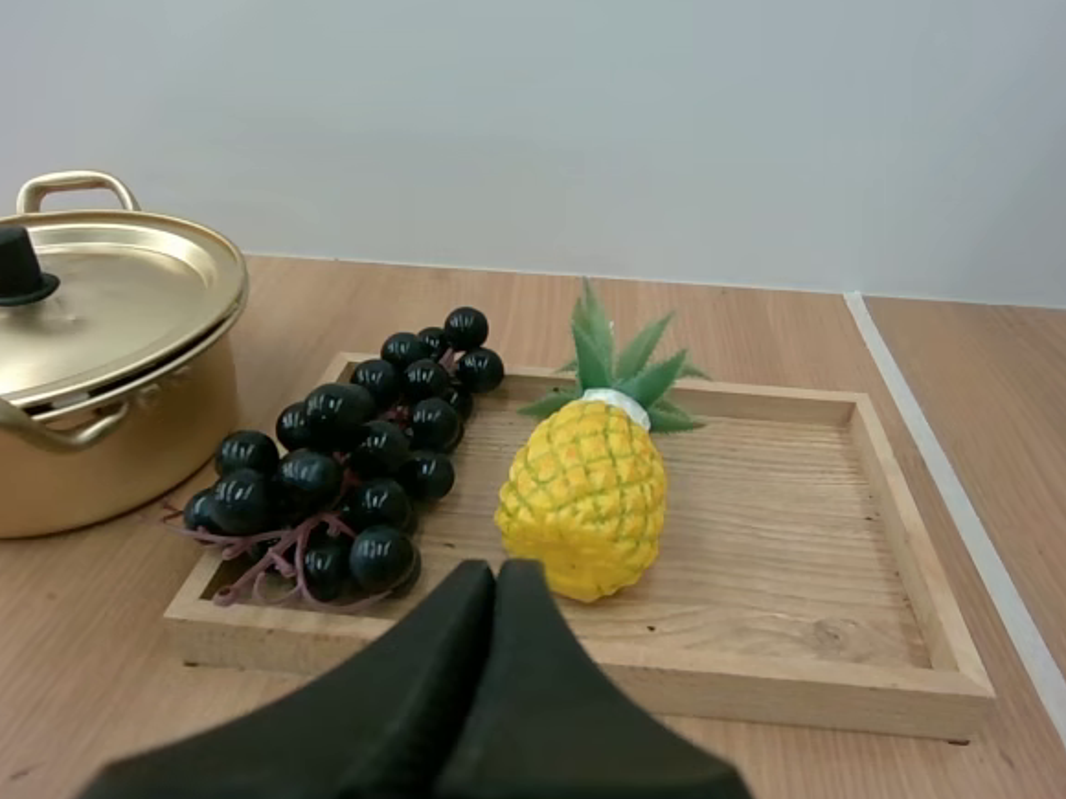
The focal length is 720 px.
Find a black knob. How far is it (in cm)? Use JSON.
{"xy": [17, 281], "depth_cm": 27.3}
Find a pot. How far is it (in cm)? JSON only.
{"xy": [116, 305], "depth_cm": 28.5}
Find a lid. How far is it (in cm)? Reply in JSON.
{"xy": [147, 281], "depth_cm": 30.7}
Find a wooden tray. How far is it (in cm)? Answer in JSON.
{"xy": [793, 603], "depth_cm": 25.9}
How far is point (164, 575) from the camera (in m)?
0.27
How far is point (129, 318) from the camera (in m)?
0.28
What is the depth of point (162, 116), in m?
0.44
